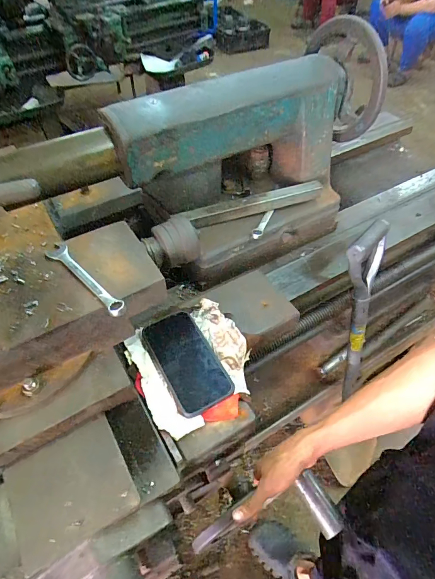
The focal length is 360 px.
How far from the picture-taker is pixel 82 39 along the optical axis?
185.6 centimetres

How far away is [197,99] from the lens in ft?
1.849

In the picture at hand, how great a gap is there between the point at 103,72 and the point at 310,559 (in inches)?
97.71

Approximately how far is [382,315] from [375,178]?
43.2cm

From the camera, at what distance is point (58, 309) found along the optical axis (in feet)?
1.399

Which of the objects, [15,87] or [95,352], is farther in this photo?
[15,87]

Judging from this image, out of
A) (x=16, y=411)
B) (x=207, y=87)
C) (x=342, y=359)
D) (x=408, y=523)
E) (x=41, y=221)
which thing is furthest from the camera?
(x=342, y=359)

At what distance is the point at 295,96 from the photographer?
0.622 meters

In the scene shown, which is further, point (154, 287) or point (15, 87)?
point (15, 87)

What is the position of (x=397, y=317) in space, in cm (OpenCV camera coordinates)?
(58.6, 9.1, 116.9)

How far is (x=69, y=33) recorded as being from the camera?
1835 millimetres

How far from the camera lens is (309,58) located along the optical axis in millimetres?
685

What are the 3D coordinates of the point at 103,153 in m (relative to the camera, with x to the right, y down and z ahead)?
(-0.166, -0.198, 0.524)

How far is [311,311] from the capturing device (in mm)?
753

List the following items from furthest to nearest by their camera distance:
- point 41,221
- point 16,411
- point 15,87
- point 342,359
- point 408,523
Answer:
point 15,87 > point 342,359 > point 41,221 > point 16,411 > point 408,523

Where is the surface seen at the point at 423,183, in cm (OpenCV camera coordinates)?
(53.5, -27.5, 93.1)

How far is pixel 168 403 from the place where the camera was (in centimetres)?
49.7

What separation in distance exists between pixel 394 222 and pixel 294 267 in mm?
291

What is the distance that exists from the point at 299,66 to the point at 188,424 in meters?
0.660

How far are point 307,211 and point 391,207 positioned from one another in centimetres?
29.0

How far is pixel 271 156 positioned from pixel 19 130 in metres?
1.927

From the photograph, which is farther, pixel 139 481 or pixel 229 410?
pixel 229 410

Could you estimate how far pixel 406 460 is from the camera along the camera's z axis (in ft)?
1.394
